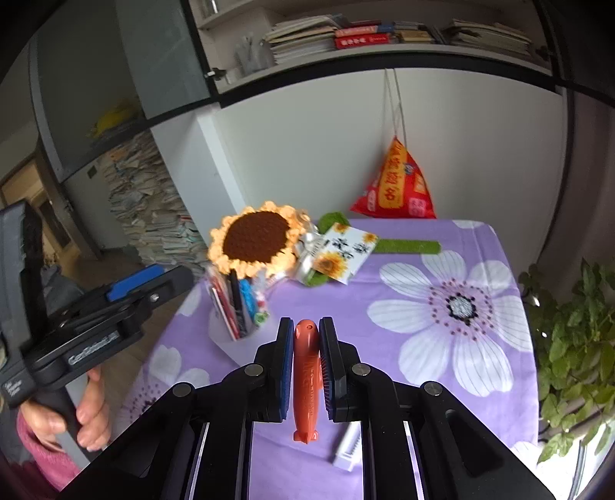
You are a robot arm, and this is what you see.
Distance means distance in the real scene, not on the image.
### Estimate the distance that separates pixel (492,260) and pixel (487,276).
4.4 cm

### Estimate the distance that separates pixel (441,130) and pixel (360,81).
23.4 cm

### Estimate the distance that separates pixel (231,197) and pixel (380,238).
52.6 cm

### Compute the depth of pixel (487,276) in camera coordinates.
29.1 cm

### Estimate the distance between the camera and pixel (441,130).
45.6 cm

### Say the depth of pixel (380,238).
41.6 cm

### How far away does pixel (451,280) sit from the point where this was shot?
31.0 cm

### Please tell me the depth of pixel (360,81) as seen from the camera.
43.8 cm

